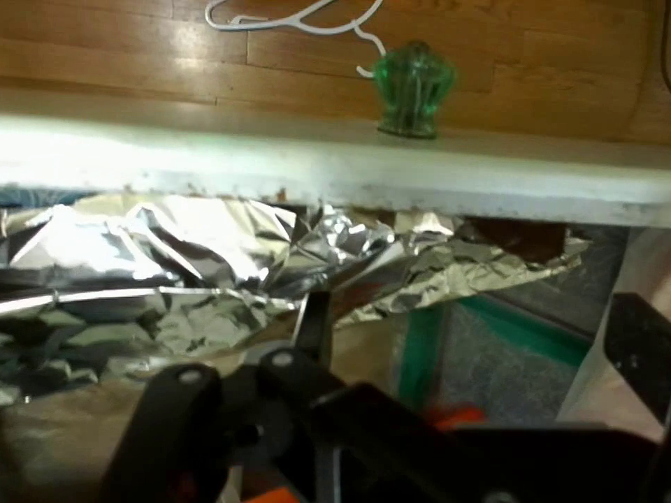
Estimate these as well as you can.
the spot at column 593, row 289 depth estimate (millimetres): 267
range to the drawer at pixel column 479, row 188 (millimetres): 153
depth of the spot at column 502, row 256 (millimetres): 242
range the drawer at pixel column 479, row 188 to the spot at column 509, row 411 (millimetres): 186
nearest pick (the spot at column 53, row 417, the spot at column 305, row 350): spot at column 305, row 350
sensor-to-spot at column 509, row 411 distance (millimetres): 291
more remote of the spot at column 300, row 228 and the spot at column 70, row 406: spot at column 70, row 406
